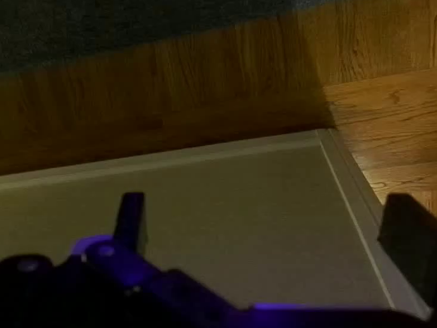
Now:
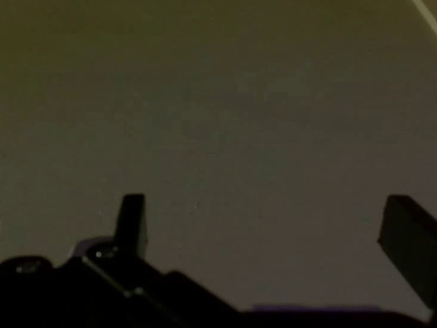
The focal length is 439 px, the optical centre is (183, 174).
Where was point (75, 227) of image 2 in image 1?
out of view
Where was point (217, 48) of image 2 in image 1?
[191, 249]
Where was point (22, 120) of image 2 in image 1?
hidden
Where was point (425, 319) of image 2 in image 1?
on the gripper
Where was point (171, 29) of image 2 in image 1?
[157, 233]
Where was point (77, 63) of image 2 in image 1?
hidden
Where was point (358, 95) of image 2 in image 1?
[292, 287]
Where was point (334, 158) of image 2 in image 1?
out of view
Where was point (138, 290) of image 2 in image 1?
on the gripper
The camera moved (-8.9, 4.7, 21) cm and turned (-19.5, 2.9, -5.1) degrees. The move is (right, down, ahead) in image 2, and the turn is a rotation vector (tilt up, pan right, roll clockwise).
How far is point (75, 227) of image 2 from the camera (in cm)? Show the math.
Match in image 1: out of view, so can't triangulate
Depth by eye ~ 43.3 cm
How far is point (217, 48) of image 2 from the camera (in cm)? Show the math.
Match in image 1: (191, 249)
Lens distortion: small
With the camera's turn undone = (191, 249) rotated by (19.5, -2.9, 5.1) degrees = (169, 98)
Disparity in y = 98 - 48 = 50 px
Pixels from centre = 98 - 174 = -76 px
Depth = (focal length * move down - pixels from centre * move ahead) / disparity = (439 * 4.7 - (-76) * 21) / 50 = (2063.3 - (-1596)) / 50 = 3659.3 / 50 = 73.2 cm
